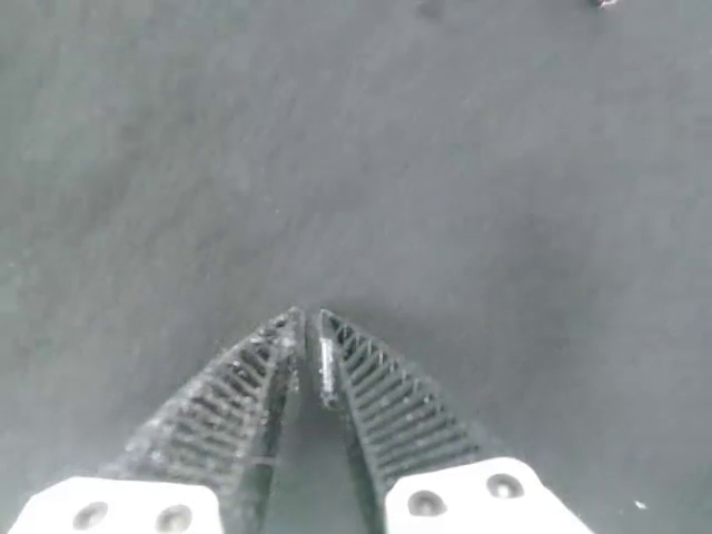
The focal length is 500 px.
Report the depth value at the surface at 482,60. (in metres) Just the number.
0.166
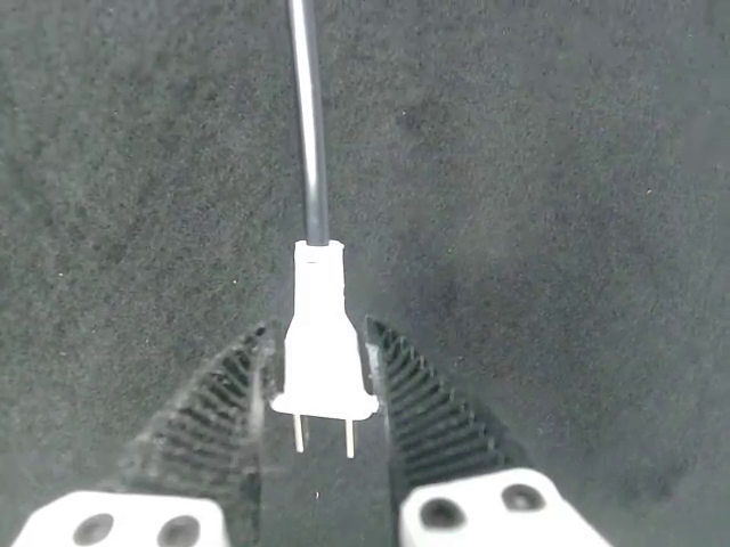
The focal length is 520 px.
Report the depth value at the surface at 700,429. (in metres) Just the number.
0.248
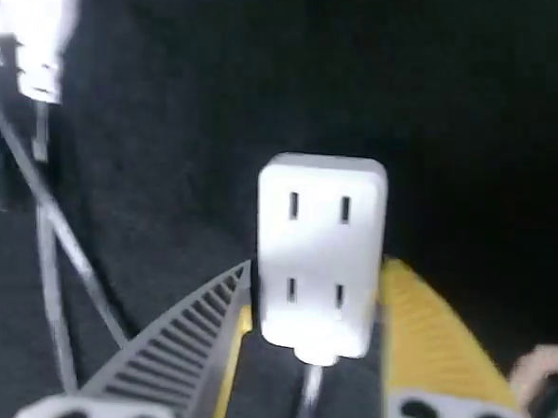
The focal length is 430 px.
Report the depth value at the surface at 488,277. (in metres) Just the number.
0.116
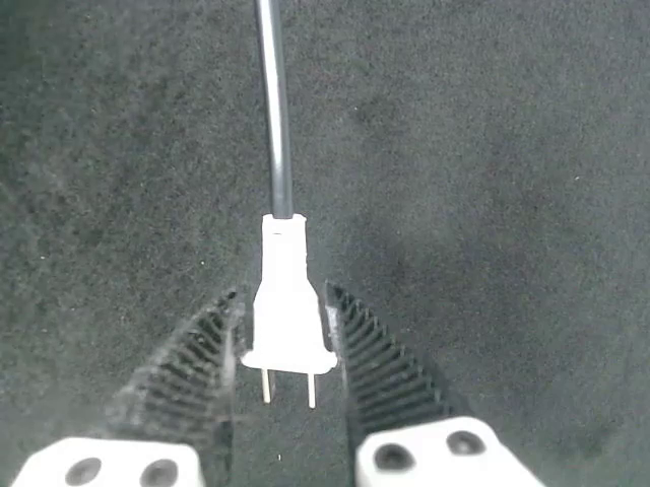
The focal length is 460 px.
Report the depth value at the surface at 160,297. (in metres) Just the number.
0.180
